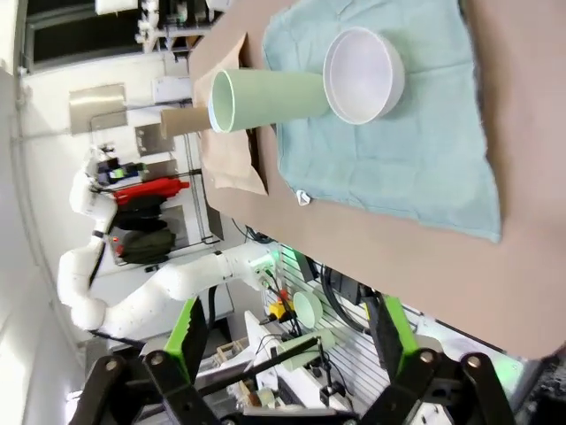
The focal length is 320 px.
Q1. Estimate how far from the lens the point at (483, 213) is. (Unit: feet) No need to be exact.
A1. about 1 ft

Q2. Estimate how far from the lens the point at (451, 90) is. (Unit: feet) No need to be exact.
A2. about 1 ft

Q3. Estimate how far from the lens the point at (108, 105) is. (Unit: feet) No need to be exact.
A3. about 12 ft

Q4. Estimate how far from the lens the point at (151, 242) is. (Unit: feet) No need to be exact.
A4. about 14 ft

Q5. Estimate how far from the lens the point at (199, 189) is. (Unit: feet) No need to be exact.
A5. about 16 ft

Q6. Estimate how far from the lens the point at (173, 189) is. (Unit: feet) No need to be exact.
A6. about 15 ft

